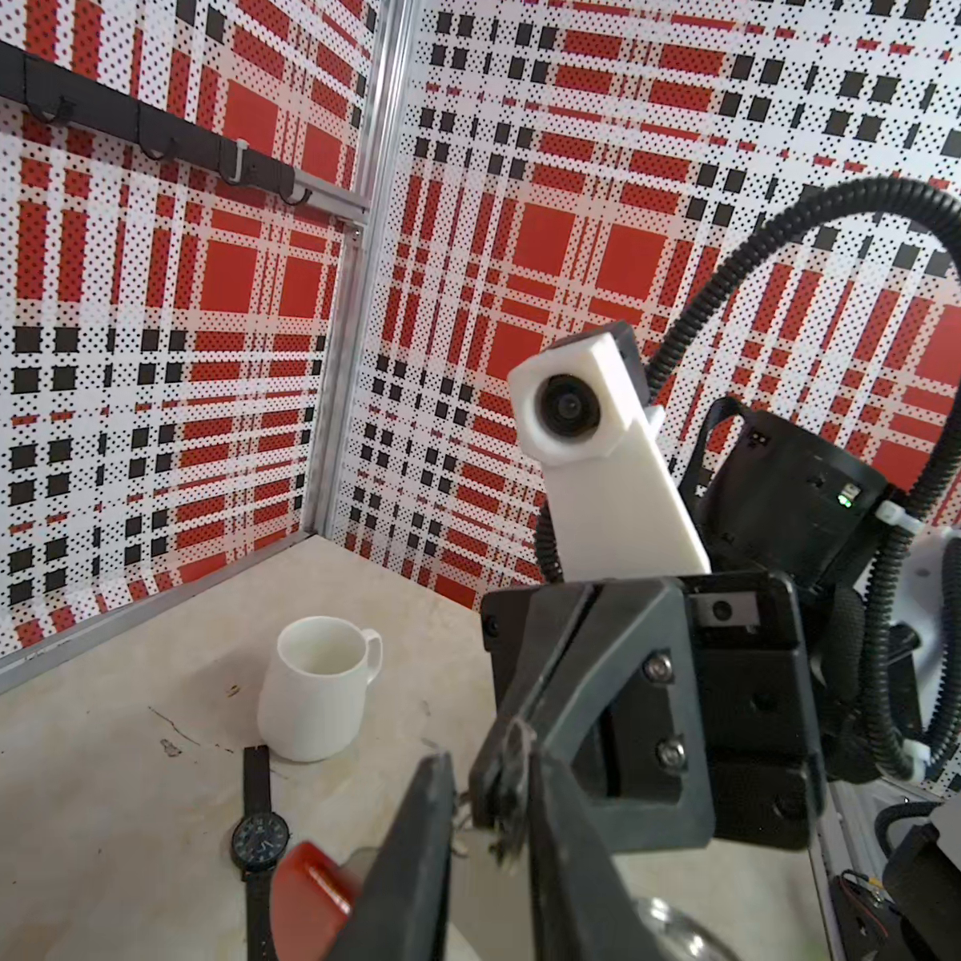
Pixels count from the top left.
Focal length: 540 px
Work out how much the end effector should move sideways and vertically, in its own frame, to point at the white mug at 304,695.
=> left by 0.151 meters, down by 0.270 meters
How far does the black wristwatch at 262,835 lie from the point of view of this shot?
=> around 0.404 meters
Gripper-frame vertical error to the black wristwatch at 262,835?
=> down by 0.319 meters
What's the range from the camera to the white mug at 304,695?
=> around 0.454 meters
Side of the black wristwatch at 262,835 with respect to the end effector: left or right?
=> left
